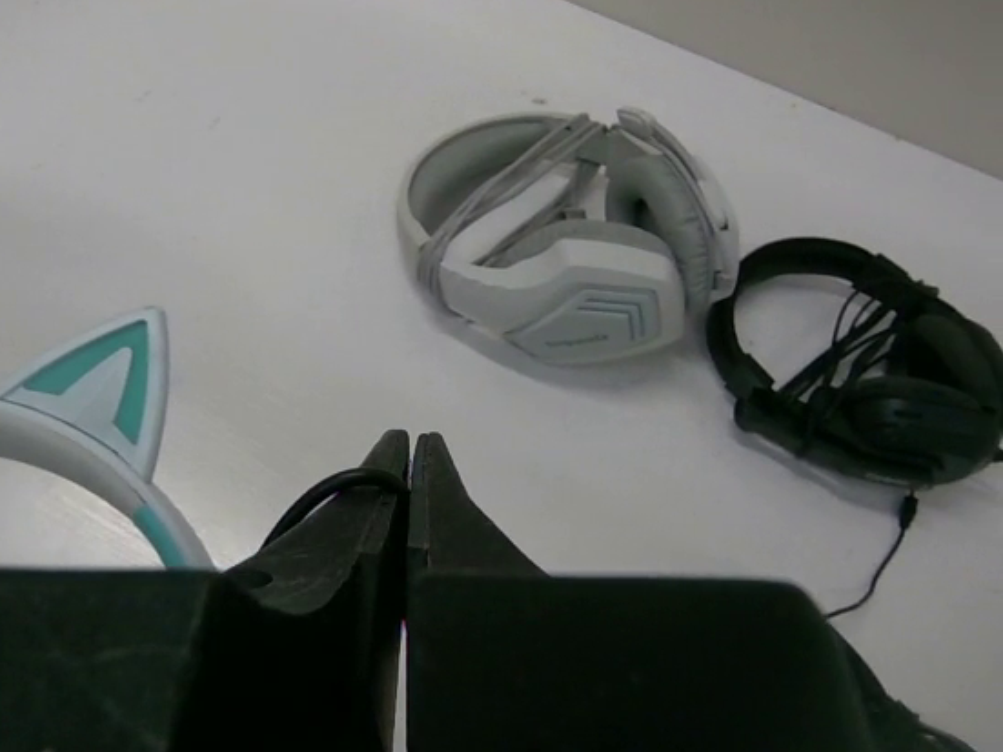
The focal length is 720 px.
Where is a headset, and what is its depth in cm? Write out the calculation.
Position in the image: (556, 281)
Edge pixels: (407, 244), (738, 231)
Span in pixels = sqrt((738 - 407)**2 + (244 - 231)**2) = 331 px
Physical span ~ 20.0 cm
Distance = focal length * physical span / span in pixels = 720 * 20.0 / 331 = 43.5 cm
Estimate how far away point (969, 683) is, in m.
0.393
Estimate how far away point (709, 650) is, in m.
0.031
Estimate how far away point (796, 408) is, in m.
0.427
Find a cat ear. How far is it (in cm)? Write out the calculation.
Position in the image: (102, 381)
Edge pixels: (74, 427), (136, 311)
Span in pixels = sqrt((136 - 74)**2 + (427 - 311)**2) = 132 px
Physical span ~ 3.6 cm
Distance = focal length * physical span / span in pixels = 720 * 3.6 / 132 = 19.6 cm
